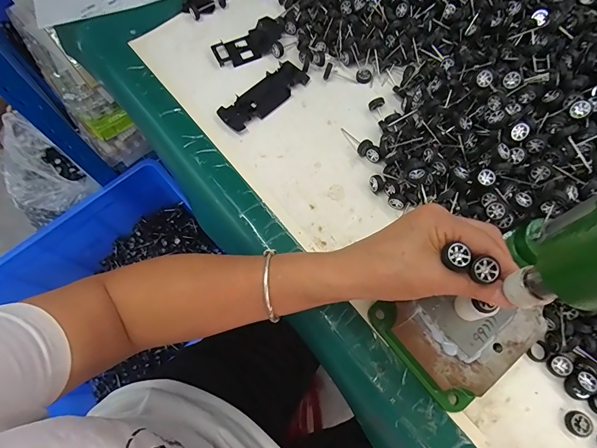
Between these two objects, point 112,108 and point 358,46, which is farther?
point 112,108

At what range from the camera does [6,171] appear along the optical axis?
0.970m

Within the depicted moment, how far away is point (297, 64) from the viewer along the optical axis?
0.471m

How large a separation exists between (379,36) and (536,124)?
0.220 m

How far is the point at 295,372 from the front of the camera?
0.562 metres

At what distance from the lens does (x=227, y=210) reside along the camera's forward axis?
1.331 feet

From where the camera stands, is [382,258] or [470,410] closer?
[382,258]

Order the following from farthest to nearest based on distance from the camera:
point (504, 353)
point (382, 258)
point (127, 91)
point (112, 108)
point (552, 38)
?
point (112, 108), point (127, 91), point (552, 38), point (504, 353), point (382, 258)

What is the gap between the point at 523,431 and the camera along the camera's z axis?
314 millimetres

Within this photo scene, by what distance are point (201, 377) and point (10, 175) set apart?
2.797 feet

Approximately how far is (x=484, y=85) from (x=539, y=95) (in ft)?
0.185

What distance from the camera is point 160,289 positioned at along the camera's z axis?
29.0 centimetres

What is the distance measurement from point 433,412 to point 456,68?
15.03 inches

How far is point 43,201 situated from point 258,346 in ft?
2.715

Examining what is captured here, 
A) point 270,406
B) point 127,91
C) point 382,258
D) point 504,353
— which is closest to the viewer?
point 382,258

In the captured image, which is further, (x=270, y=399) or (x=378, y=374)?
(x=270, y=399)

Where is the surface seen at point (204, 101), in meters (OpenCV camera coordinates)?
(-0.121, -0.158, 0.456)

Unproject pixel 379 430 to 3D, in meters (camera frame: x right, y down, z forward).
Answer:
(0.078, 0.199, 0.342)

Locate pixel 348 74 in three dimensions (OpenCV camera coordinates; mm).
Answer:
(67, -200, 476)

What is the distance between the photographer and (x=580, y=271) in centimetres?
17.3

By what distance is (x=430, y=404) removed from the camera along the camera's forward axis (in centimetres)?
32.6

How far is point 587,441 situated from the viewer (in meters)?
0.308

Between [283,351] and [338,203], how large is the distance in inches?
11.26
